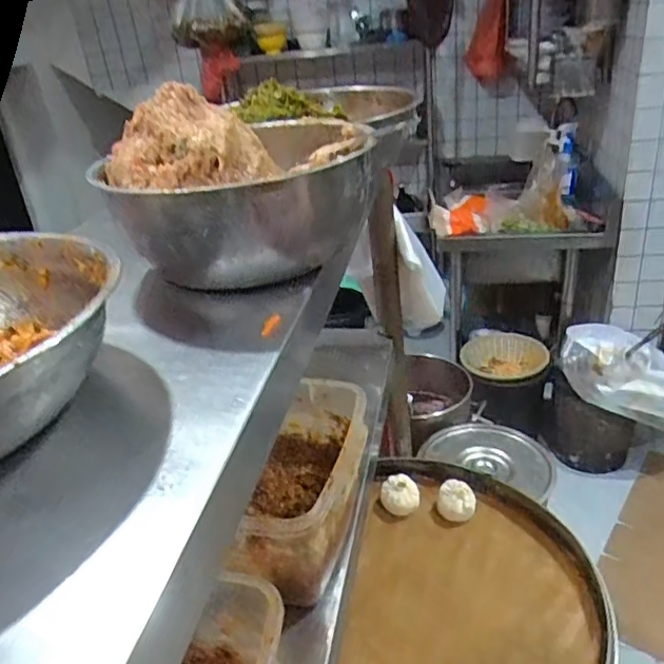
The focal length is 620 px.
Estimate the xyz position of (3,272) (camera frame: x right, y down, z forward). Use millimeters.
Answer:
(-214, -39, 406)

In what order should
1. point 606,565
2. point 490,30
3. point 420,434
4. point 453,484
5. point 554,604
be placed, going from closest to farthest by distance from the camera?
point 554,604
point 453,484
point 490,30
point 420,434
point 606,565

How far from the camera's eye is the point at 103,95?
174.8 cm

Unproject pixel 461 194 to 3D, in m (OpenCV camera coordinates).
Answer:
(0.385, -0.411, 1.863)

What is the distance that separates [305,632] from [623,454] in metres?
1.70

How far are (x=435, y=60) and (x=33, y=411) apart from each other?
1366 millimetres

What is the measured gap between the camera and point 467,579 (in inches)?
32.37

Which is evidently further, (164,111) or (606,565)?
(606,565)

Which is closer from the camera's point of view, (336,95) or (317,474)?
(317,474)

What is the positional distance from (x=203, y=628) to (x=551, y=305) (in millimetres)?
1987

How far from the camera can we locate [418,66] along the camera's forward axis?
146.6cm

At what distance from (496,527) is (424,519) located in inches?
4.02

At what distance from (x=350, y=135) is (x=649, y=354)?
1.69 metres

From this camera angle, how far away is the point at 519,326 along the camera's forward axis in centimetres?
229.5

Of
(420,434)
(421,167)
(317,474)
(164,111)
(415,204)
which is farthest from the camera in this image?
(415,204)

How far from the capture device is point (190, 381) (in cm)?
35.4

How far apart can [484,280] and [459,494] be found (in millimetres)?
1283

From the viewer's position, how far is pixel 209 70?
5.123 ft

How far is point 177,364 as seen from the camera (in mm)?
366

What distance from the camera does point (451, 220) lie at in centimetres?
174.8

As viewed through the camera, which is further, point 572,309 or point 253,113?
point 572,309

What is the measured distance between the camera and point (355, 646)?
731 mm

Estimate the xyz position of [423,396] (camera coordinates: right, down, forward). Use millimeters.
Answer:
(233, 166, 1598)
